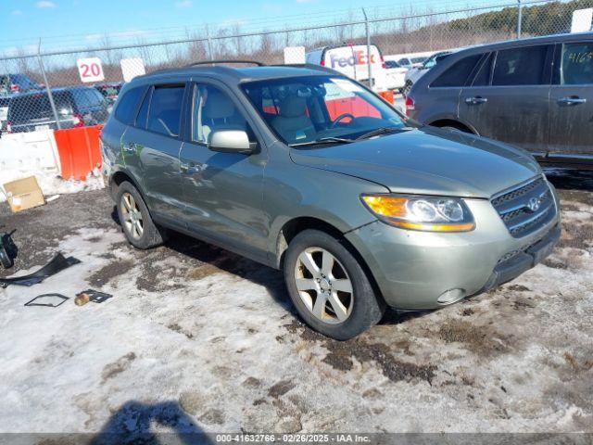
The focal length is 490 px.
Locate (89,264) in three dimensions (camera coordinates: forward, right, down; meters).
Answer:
(5.25, -2.20, 0.45)

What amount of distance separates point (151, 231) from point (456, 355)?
3.33 metres

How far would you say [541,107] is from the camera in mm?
5570

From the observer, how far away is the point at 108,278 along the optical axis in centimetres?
483

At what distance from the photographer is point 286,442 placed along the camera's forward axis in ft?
8.24

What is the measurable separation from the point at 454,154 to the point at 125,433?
261 centimetres

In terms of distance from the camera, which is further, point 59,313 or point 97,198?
point 97,198

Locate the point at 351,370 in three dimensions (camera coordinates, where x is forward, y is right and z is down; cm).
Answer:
(302, 34, 90)

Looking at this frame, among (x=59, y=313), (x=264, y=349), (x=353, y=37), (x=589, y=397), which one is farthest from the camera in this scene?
(x=353, y=37)

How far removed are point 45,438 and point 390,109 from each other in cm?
354

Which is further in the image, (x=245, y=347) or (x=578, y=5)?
(x=578, y=5)

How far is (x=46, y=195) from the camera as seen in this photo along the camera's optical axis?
8.51 metres

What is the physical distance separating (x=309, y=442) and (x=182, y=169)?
2.49 meters

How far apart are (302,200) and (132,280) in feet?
7.67

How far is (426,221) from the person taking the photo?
2.76m

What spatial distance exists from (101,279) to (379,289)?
119 inches

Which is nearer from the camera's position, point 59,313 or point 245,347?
point 245,347

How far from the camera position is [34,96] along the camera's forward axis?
11.0 meters

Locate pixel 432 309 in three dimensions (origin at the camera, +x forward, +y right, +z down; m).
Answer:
(2.90, 0.80, 0.51)

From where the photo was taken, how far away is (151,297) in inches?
169

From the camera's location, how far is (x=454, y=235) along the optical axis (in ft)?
8.95

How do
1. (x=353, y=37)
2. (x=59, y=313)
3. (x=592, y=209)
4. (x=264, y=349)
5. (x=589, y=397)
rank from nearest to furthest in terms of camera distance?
1. (x=589, y=397)
2. (x=264, y=349)
3. (x=59, y=313)
4. (x=592, y=209)
5. (x=353, y=37)

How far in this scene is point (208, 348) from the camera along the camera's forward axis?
3.42m
